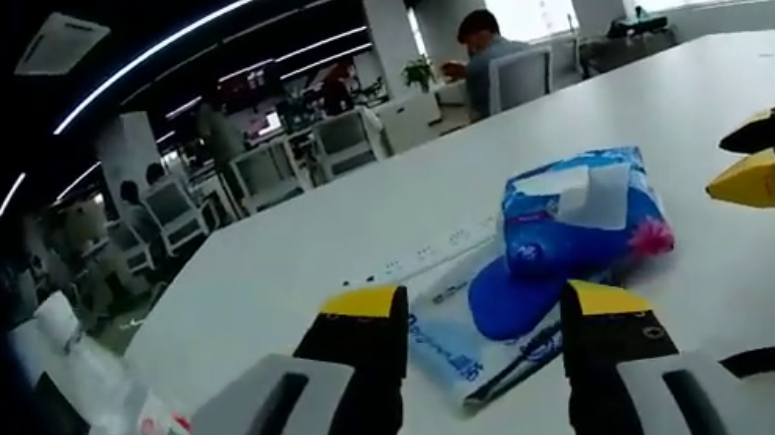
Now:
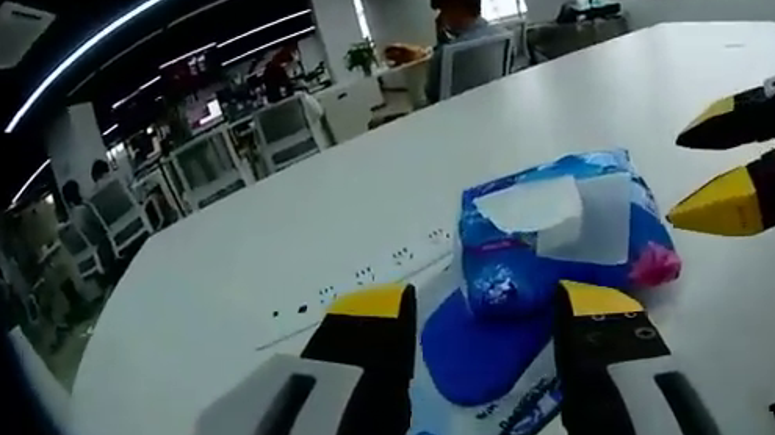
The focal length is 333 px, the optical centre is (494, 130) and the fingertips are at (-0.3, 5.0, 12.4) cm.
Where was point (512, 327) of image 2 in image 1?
[538, 282]
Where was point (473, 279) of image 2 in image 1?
[511, 240]
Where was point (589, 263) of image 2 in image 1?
[595, 228]
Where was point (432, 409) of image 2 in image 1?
[471, 341]
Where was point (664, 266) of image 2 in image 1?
[660, 237]
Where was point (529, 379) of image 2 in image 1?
[548, 320]
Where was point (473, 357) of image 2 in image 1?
[507, 304]
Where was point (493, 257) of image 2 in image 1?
[527, 225]
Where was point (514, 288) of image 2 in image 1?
[541, 249]
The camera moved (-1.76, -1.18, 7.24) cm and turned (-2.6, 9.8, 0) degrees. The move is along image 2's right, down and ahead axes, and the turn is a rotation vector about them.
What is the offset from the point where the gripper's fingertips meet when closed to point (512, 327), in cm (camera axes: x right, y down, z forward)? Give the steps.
Match in image 1: (538, 282)
Lens distortion: too large to triangulate
Depth by eye ≈ 17.9 cm
Right of the camera ≈ 1.1 cm
Down from the camera ≈ 12.2 cm
From the fingertips = (right, down, depth) − fingertips = (1.1, 12.2, 17.9) − (-0.3, 5.0, 12.4) = (1.4, 7.2, 5.5) cm
If I closed now, would that point be between the fingertips? no
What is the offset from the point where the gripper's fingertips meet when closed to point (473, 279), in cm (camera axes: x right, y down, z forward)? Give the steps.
Match in image 1: (511, 240)
Lens distortion: too large to triangulate
Depth by eye ≈ 18.5 cm
Right of the camera ≈ -1.2 cm
Down from the camera ≈ 8.9 cm
From the fingertips = (right, down, depth) − fingertips = (-1.2, 8.9, 18.5) − (-0.3, 5.0, 12.4) = (-0.9, 3.9, 6.1) cm
If I closed now, would that point be between the fingertips? no
